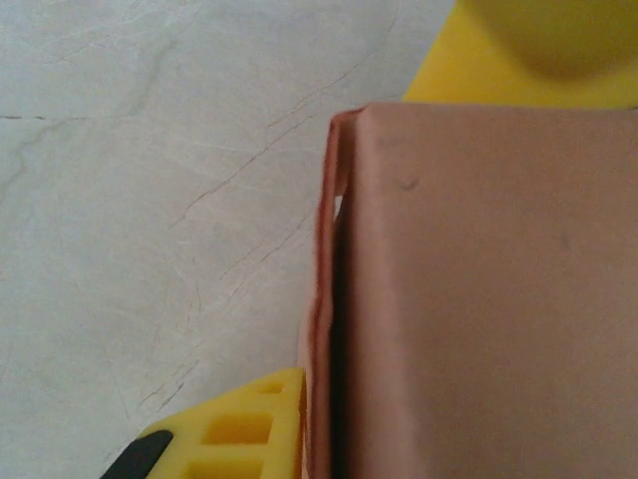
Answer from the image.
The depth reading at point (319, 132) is sixteen centimetres.
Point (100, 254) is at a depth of thirteen centimetres.
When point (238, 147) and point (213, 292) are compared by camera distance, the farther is point (238, 147).
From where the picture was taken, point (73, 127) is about fourteen centimetres away.
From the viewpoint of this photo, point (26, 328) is twelve centimetres away.
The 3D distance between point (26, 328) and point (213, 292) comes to six centimetres.
